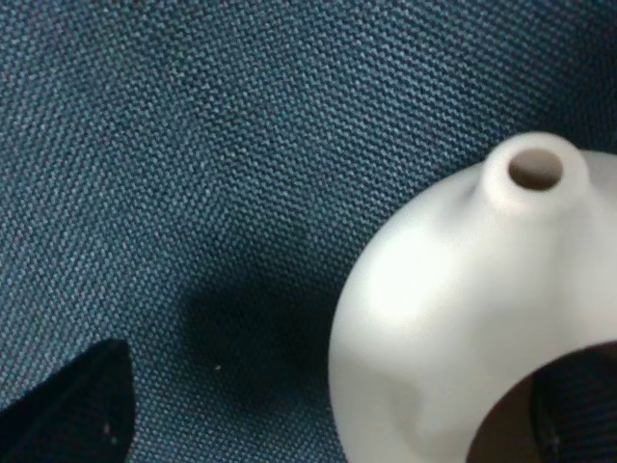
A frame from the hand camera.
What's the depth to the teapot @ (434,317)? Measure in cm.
approximately 9.0 cm

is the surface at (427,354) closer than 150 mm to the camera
yes

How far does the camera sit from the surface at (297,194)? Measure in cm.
approximately 13.7 cm

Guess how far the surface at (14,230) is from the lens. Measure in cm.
approximately 13.8 cm

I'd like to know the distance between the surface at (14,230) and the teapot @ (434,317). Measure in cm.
approximately 10.2 cm

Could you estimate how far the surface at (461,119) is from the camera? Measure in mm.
approximately 131 mm

